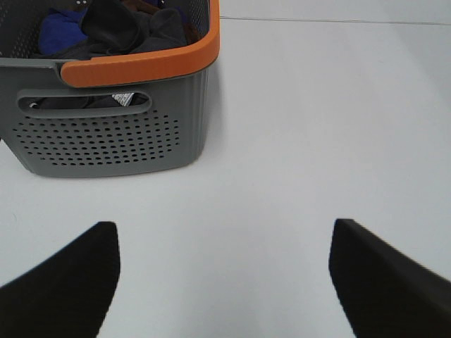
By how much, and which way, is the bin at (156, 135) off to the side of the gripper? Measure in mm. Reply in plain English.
About 73 mm to the left, I think.
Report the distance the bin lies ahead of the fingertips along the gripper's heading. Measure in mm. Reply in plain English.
About 273 mm along the axis.
